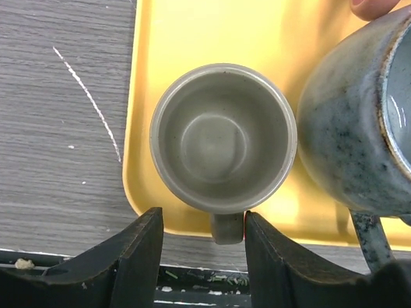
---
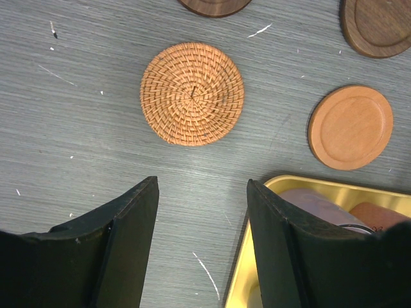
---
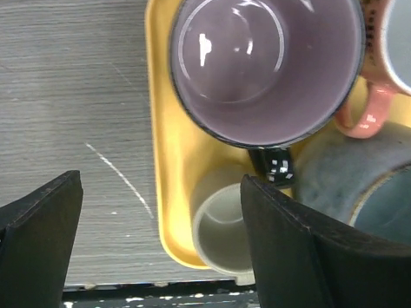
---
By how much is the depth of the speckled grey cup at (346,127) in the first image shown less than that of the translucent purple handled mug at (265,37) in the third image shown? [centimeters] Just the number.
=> 10.3
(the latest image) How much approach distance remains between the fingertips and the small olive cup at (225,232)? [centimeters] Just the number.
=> 2.6
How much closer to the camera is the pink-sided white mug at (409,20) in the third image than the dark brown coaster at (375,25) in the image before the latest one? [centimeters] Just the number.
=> 3.1
